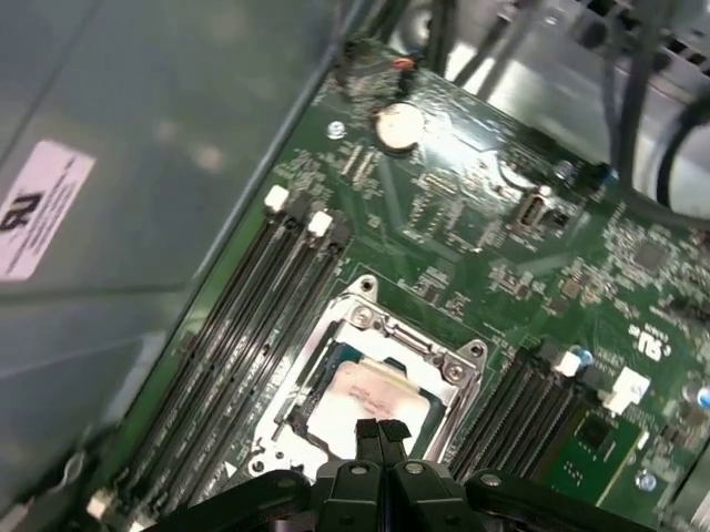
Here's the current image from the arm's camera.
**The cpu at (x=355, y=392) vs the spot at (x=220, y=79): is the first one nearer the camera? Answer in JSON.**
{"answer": false}

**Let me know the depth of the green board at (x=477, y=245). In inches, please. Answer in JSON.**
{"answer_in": 7.6}

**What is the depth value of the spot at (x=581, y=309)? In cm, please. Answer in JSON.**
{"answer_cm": 19.2}

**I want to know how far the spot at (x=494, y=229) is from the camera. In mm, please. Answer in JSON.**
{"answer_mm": 193}

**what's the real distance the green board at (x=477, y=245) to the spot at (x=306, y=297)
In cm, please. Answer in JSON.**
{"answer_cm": 7.8}

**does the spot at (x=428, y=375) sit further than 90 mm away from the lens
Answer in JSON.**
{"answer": true}

